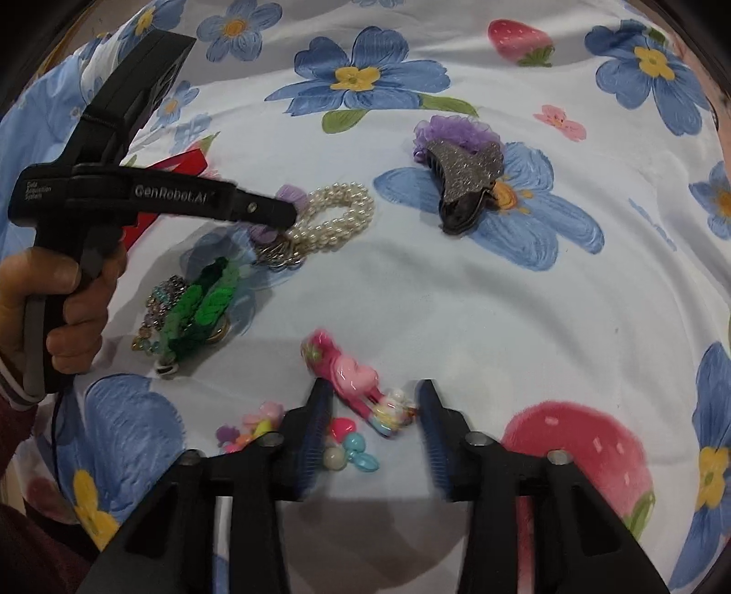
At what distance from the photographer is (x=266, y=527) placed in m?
0.044

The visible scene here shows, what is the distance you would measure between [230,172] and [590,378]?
0.358 metres

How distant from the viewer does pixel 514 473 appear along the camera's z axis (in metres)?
0.060

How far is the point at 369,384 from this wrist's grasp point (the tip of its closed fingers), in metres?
0.012

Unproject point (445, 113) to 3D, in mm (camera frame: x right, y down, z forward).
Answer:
(88, -239, 265)

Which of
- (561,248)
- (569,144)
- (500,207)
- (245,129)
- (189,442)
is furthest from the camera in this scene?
(245,129)

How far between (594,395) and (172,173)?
0.223 m

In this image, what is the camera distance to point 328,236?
175mm

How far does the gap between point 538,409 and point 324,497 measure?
102 mm

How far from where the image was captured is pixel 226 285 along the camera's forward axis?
0.160 m

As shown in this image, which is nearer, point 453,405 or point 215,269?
point 453,405

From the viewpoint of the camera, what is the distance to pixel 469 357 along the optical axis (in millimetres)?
128

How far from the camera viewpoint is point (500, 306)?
139mm

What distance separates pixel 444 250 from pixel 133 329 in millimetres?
235

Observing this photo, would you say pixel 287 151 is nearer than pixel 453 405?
No

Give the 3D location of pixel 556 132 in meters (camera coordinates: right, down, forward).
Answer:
(0.238, -0.234, 0.247)

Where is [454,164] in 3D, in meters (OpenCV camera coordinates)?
(0.057, -0.103, 0.169)

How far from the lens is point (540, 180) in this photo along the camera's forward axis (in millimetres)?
197

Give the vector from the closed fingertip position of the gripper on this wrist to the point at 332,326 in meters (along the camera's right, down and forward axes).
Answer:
(-0.021, -0.030, 0.016)

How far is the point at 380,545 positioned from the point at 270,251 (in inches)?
6.99

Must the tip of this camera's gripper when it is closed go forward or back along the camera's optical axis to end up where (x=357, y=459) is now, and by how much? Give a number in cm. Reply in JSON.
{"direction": "back", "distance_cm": 2.5}

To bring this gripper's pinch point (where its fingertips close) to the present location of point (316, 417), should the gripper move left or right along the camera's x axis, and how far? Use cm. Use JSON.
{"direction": "left", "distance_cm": 2.0}

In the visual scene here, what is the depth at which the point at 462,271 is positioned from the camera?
152mm

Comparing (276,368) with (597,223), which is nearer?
(276,368)

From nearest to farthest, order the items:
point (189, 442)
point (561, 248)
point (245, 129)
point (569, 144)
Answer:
point (189, 442), point (561, 248), point (569, 144), point (245, 129)

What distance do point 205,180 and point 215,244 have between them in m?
0.112

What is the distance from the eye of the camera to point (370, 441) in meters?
0.110
